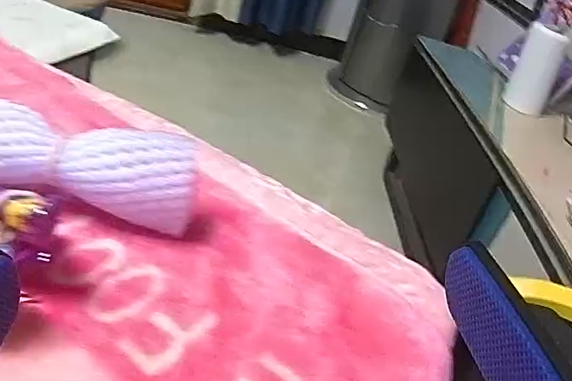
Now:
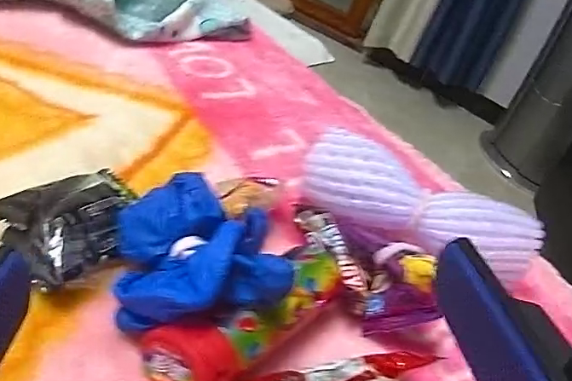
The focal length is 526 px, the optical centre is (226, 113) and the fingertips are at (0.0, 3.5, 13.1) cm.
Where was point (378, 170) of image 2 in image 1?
[13, 128]
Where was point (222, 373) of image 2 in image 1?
out of view
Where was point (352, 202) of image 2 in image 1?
out of view
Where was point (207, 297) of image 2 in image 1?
out of view
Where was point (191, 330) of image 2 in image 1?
out of view
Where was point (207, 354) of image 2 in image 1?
out of view
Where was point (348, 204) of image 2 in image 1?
out of view
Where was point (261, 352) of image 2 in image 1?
out of view
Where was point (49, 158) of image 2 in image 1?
out of view
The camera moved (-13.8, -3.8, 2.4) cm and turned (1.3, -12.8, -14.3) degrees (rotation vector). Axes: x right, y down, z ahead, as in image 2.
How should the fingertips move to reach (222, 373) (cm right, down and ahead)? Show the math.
Same point in image 1: out of view, so can't triangulate
Depth ≈ 16.5 cm
Right of the camera ≈ -0.1 cm
Down from the camera ≈ 8.9 cm
From the fingertips = (right, down, depth) - fingertips = (-0.1, 8.9, 16.5) - (0.0, 3.5, 13.1) = (-0.1, 5.4, 3.4) cm
Is that point where the fingertips would close? no
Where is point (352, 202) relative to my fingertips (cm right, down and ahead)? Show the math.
Same point in image 1: out of view, so can't triangulate
Depth ≈ 27.1 cm
Right of the camera ≈ 6.7 cm
Down from the camera ≈ 4.7 cm
From the fingertips = (right, down, depth) - fingertips = (6.7, 4.7, 27.1) - (0.0, 3.5, 13.1) = (6.7, 1.2, 14.0) cm
Is that point where the fingertips would close? no
